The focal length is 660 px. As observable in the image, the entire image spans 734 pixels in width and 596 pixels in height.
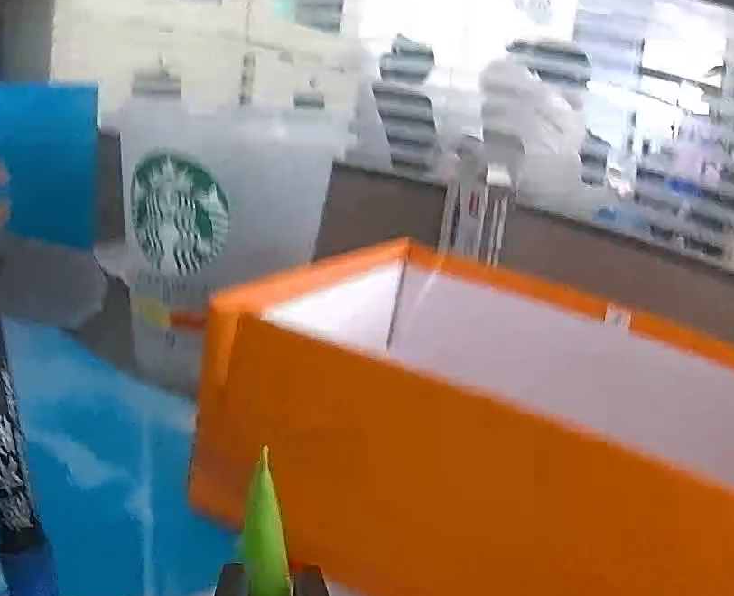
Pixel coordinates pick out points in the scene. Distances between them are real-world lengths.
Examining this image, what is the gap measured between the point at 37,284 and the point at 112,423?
0.243 meters

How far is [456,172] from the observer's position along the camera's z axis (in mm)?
536

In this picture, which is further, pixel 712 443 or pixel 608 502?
pixel 712 443

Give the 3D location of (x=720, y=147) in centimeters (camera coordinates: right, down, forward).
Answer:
(27.2, -12.4, 45.9)

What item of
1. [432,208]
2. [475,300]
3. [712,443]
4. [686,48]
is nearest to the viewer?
[712,443]

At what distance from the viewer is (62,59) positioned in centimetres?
81.8

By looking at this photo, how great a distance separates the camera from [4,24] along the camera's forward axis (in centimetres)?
85.7

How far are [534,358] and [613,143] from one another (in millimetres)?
212

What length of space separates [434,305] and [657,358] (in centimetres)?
14.3

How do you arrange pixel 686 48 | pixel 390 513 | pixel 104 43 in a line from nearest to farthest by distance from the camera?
pixel 390 513 → pixel 686 48 → pixel 104 43

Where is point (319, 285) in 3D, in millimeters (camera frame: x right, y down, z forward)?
(-24, -6, 343)

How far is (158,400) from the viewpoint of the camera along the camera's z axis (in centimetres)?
39.4

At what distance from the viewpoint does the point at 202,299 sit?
398 mm

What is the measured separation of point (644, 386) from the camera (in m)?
0.372

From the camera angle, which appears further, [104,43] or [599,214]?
[104,43]

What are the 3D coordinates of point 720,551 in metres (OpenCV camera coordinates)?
(0.114, 0.072, 0.180)

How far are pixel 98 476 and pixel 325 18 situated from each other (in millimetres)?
476

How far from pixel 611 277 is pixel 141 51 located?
1.885 ft

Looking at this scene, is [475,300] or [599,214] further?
[599,214]

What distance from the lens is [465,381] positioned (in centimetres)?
42.8

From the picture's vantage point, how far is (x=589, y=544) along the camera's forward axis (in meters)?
0.201

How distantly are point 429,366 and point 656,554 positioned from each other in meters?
0.257

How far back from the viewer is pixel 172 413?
0.380 m
